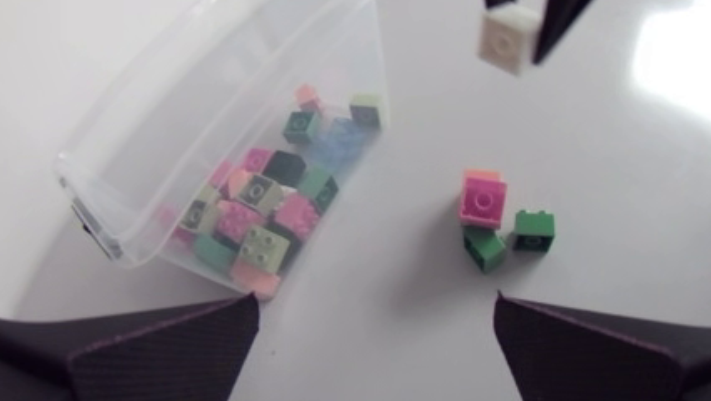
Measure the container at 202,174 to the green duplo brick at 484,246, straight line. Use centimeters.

19.8 centimeters

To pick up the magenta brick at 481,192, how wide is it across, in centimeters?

3.3 centimeters

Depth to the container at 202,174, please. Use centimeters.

18.4 centimeters

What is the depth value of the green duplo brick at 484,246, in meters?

0.271 meters

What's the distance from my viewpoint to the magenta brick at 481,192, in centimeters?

27.1 centimeters

